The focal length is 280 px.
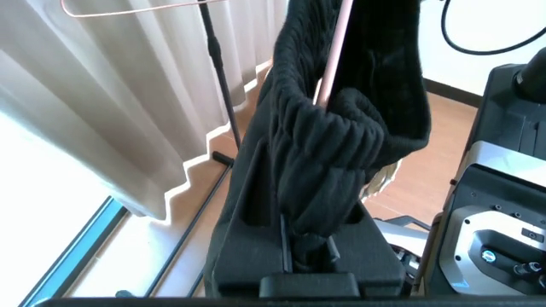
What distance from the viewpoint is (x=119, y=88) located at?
33.04 inches

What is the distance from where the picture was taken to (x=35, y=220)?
1.03 m

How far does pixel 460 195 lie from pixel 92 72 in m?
0.91

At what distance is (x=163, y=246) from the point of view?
132.4 cm

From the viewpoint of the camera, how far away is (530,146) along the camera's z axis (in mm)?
461

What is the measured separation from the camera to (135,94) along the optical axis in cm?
89.7

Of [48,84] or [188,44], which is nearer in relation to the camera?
[48,84]

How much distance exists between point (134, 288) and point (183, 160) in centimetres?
61.7

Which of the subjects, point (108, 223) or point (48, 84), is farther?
point (108, 223)

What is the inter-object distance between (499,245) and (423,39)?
4.518ft

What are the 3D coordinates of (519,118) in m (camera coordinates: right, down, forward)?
(0.443, -0.062, 0.487)

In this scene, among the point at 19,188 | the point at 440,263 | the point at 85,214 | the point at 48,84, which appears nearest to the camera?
the point at 440,263

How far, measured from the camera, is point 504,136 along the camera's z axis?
47.7 cm

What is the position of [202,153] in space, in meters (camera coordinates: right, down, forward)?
(-0.360, -0.005, 1.452)

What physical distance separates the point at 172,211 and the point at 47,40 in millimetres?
962

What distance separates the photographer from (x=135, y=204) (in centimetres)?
117.3

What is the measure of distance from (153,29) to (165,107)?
0.30 m

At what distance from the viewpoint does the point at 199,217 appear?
1.39 meters

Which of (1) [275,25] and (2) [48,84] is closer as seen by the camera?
(2) [48,84]

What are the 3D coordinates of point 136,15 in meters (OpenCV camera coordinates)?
(-0.377, -0.388, 0.768)

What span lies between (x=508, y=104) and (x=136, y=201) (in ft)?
3.99

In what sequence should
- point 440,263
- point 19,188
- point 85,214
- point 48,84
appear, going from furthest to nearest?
point 85,214 > point 19,188 > point 48,84 > point 440,263

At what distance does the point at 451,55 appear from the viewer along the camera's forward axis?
1.45 m
